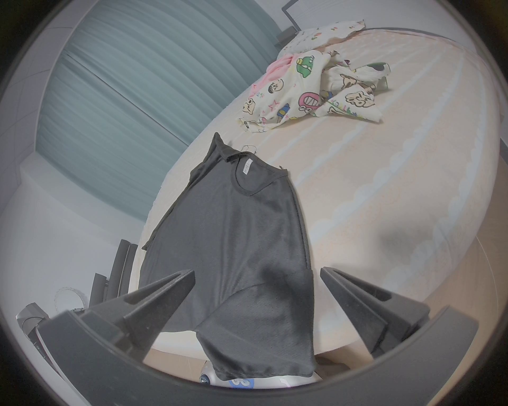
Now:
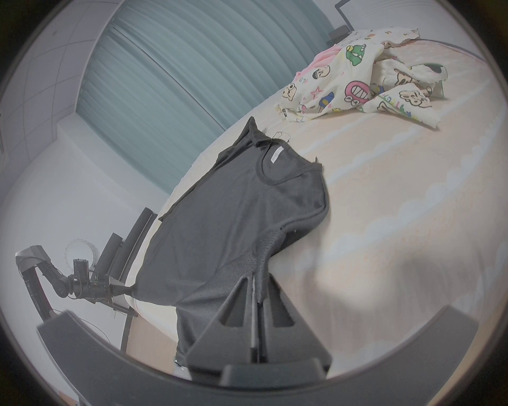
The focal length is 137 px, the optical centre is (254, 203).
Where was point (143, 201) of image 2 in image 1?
[117, 233]
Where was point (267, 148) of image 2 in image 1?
[236, 161]
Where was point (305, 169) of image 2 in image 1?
[275, 176]
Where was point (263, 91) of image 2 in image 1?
[219, 101]
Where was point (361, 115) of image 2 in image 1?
[314, 120]
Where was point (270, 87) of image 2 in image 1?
[225, 96]
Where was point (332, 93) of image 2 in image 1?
[287, 104]
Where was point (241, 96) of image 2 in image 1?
[199, 110]
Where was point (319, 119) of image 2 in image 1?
[279, 128]
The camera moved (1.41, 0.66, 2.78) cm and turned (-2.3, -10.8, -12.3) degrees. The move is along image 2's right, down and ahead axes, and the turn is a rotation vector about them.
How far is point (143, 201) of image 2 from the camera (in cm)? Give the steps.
In image 1: (117, 233)
Lens distortion: too large to triangulate
Depth ≈ 191.5 cm
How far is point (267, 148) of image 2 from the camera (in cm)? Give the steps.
In image 1: (236, 161)
Lens distortion: small
Corrected for the turn = (236, 161) rotated by (2.3, 10.8, 12.3) degrees = (272, 155)
Disparity in y = 155 − 148 = 7 px, too small to triangulate
Depth ≈ 27.4 cm
